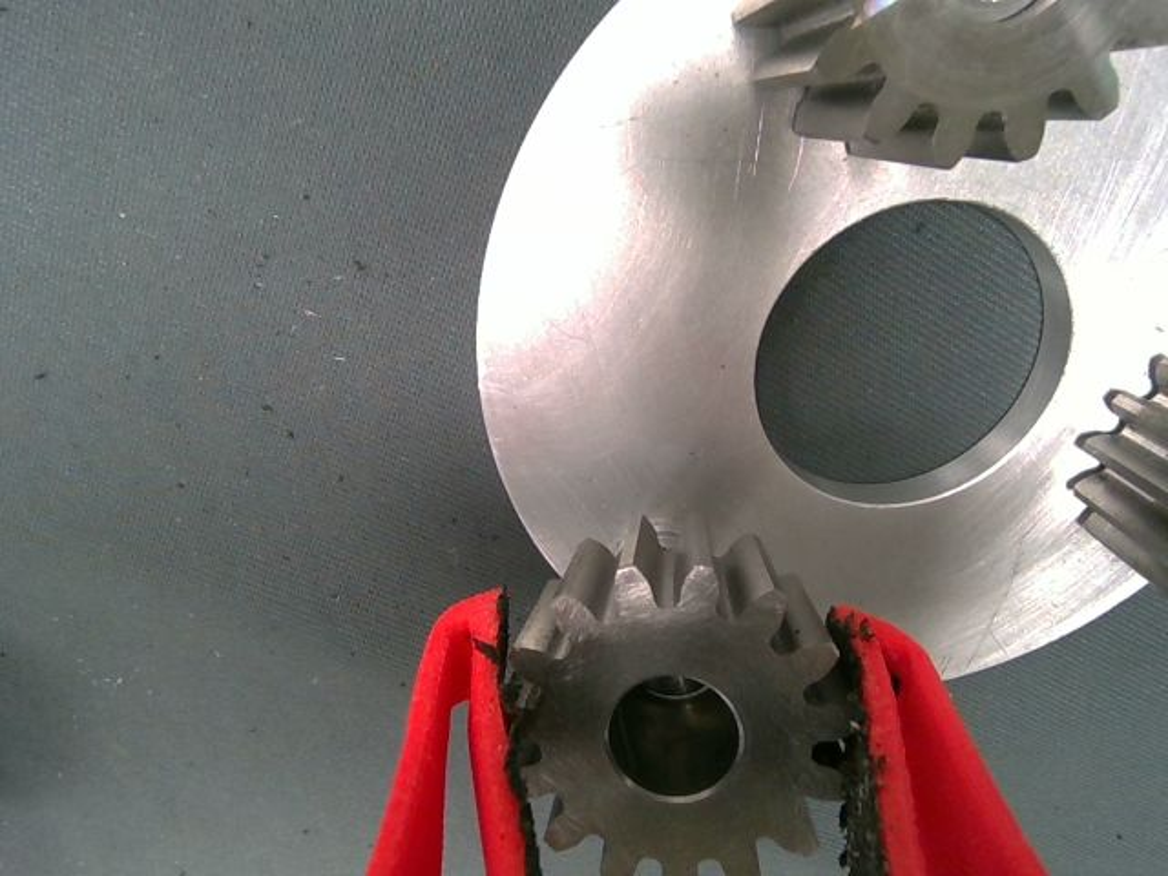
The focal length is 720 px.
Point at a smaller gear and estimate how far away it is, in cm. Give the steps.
Position in the image: (679, 694)
Opposite edges: (519, 698), (845, 698)
Span in pixels = 845 − 519 = 326 px
True span ≈ 3.7 cm
Depth = focal length × true span ÷ span in pixels = 720 × 3.7 ÷ 326 = 8.2 cm
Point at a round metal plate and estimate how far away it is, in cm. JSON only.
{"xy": [667, 201], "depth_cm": 10.3}
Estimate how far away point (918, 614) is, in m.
0.14
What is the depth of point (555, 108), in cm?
9.8
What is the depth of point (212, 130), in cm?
10.4
